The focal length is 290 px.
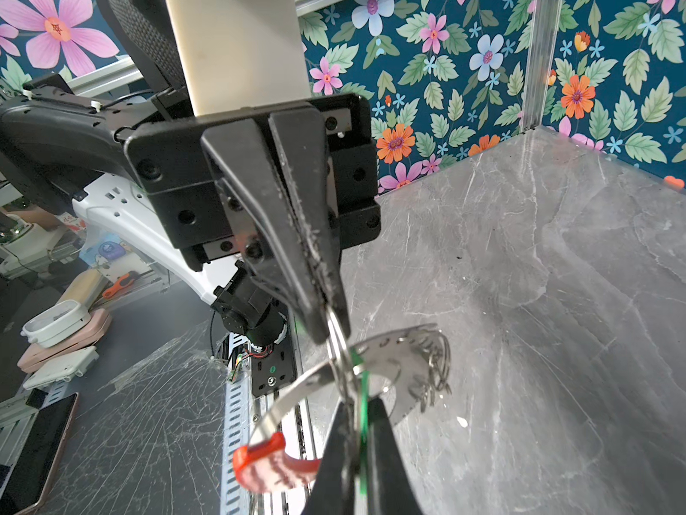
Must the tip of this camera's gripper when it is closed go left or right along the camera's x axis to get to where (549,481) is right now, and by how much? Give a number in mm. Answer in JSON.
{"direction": "right", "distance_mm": 212}

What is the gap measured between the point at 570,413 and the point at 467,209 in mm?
374

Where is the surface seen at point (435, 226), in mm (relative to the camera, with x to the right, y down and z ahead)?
(195, -61, 587)

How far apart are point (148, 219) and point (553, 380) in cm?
53.9

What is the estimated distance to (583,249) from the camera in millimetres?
452

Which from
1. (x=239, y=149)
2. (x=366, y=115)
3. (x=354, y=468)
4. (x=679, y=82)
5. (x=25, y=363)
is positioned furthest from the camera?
(x=25, y=363)

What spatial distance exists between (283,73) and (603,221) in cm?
59.2

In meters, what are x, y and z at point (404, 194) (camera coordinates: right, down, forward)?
(0.153, -0.144, 0.688)

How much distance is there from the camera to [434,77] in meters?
0.645

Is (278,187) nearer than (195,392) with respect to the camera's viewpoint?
Yes

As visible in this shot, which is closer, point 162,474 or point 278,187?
point 278,187

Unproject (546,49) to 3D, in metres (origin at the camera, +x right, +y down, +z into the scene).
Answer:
(0.477, -0.457, 0.635)

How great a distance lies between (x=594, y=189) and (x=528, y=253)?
20.7 centimetres

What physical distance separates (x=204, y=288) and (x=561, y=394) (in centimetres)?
47.0

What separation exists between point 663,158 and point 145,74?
0.792m

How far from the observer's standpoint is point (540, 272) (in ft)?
1.475

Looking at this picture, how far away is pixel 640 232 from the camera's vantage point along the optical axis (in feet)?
1.438

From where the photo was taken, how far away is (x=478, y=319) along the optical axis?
0.432 metres

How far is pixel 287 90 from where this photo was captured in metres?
0.129

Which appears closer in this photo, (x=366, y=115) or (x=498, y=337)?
(x=366, y=115)

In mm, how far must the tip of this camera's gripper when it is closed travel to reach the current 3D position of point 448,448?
322

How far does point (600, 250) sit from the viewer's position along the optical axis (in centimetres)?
44.1

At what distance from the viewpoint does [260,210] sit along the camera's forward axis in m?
0.086

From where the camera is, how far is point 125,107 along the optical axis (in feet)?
0.838

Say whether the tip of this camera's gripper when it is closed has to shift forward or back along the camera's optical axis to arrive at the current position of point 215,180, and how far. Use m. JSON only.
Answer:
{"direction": "forward", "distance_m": 0.018}

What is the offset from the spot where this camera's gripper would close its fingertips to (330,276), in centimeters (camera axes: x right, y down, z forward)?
(-0.7, -4.3, -2.2)

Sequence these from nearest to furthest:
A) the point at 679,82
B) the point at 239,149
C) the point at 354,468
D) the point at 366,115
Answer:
1. the point at 354,468
2. the point at 239,149
3. the point at 366,115
4. the point at 679,82
